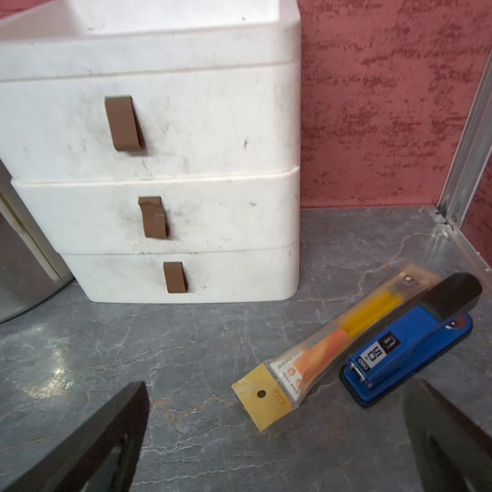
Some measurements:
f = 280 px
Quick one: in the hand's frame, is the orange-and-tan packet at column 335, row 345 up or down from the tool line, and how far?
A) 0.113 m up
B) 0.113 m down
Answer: B)
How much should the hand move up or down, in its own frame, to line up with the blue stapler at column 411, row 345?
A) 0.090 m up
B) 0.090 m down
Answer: B)
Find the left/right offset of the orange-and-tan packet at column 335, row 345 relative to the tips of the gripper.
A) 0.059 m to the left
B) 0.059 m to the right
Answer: B)
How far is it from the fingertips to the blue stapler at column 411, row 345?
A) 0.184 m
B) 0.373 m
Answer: A)
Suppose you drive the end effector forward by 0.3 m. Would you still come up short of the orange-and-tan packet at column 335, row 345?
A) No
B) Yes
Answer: A)
